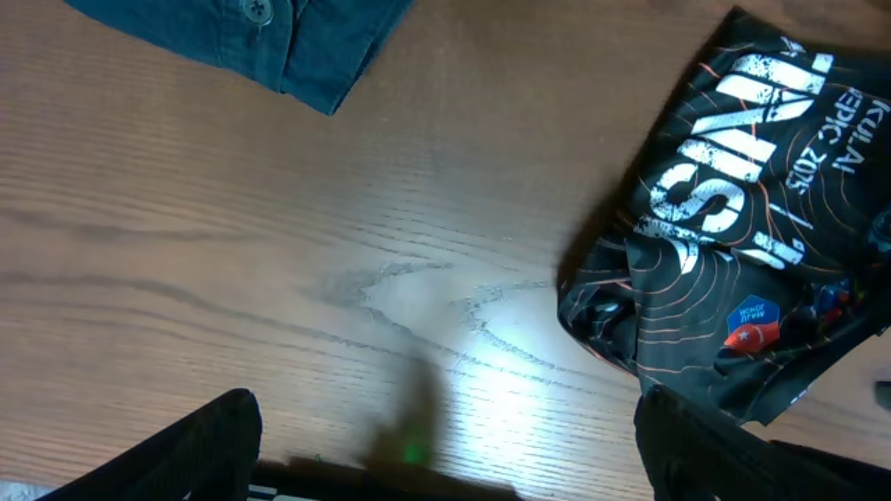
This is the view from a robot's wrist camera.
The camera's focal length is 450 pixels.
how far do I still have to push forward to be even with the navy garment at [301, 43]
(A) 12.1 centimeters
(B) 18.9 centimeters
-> B
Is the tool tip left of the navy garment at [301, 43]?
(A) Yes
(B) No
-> B
